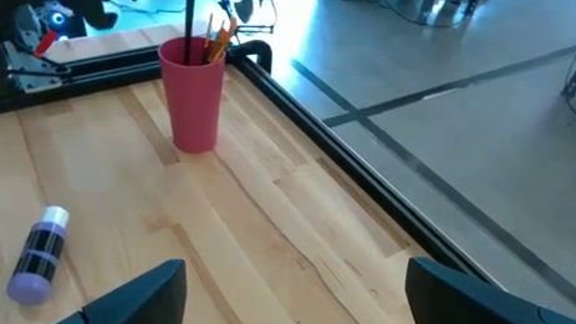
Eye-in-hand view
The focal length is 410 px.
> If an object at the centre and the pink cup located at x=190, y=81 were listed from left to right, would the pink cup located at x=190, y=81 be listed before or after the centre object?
before
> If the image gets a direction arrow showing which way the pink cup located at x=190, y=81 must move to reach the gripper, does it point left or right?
right
